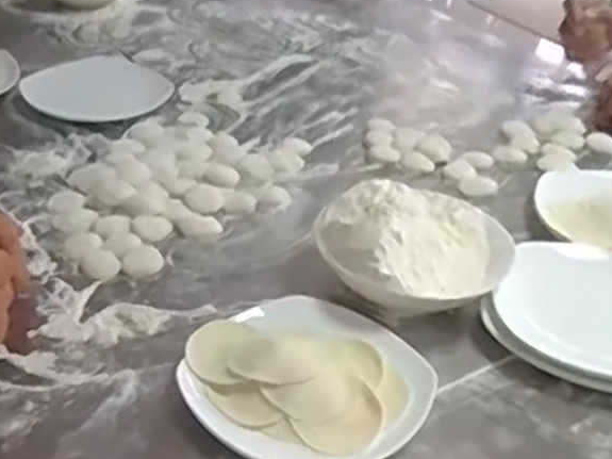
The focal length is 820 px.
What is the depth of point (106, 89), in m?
1.078
